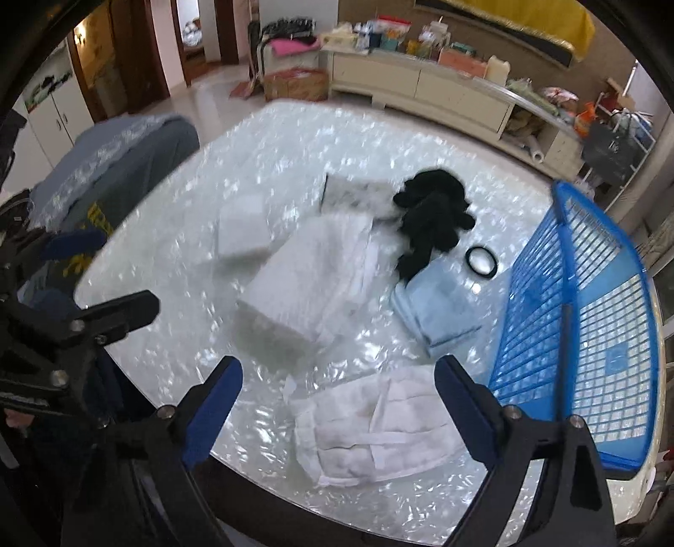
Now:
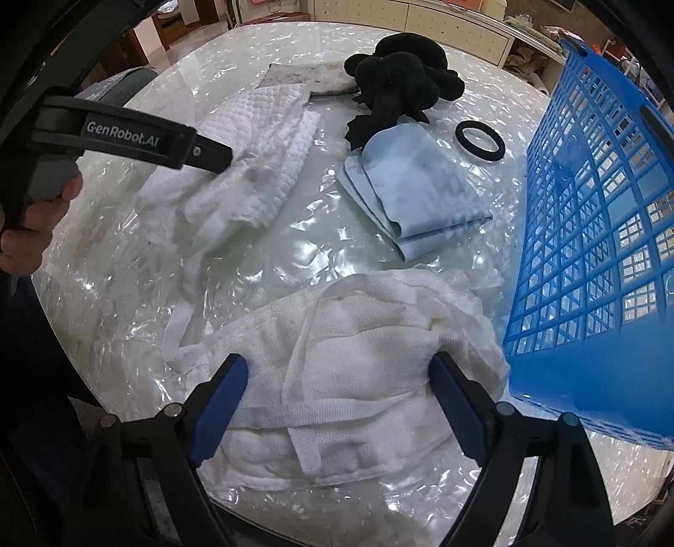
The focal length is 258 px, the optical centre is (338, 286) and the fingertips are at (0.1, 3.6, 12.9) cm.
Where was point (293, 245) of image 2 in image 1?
[364, 346]
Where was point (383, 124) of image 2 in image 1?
[422, 264]
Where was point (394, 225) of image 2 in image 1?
[425, 338]
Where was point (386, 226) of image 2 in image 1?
[420, 338]
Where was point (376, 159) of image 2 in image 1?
[415, 287]
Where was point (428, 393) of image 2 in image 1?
[443, 430]
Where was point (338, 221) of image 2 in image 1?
[391, 330]
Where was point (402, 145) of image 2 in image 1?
[431, 278]
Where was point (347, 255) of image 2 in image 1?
[397, 353]
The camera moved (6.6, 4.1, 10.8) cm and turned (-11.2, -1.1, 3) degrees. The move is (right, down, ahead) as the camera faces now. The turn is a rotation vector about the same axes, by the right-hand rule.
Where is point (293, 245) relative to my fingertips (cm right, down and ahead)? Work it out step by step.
In image 1: (364, 346)
Lens distortion: small
Without the rotation = (364, 346) rotated by (11.2, 1.1, -3) degrees = (370, 293)
Shift in x = 370 - 293 = 77 px
Pixels from centre = 370 - 338 = 32 px
Depth = (focal length · move right - pixels from centre · move ahead) / shift = (258 · 6.6 - 32 · 10.8) / 77 = (1702.8 - 345.6) / 77 = 1357.2 / 77 = 17.6 cm
Right of the camera = (x - centre x) · depth / focal length = (293 - 338) · 17.6 / 258 = -3.1 cm
Down from the camera = (y - centre y) · depth / focal length = (245 - 286) · 17.6 / 258 = -2.8 cm
From the fingertips = (right, down, depth) - fingertips = (-3.1, -2.8, 17.6) - (0.1, 3.6, 12.9) = (-3.2, -6.4, 4.7) cm
Between the fingers? no
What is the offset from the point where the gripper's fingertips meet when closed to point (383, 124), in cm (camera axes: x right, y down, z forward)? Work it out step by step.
In image 1: (422, 264)
Lens distortion: too large to triangulate
Depth by eye ≈ 17.8 cm
Right of the camera ≈ 3.6 cm
Down from the camera ≈ -13.2 cm
From the fingertips = (right, down, depth) - fingertips = (3.6, -13.2, 17.8) - (0.1, 3.6, 12.9) = (3.5, -16.8, 4.9) cm
Between the fingers? no
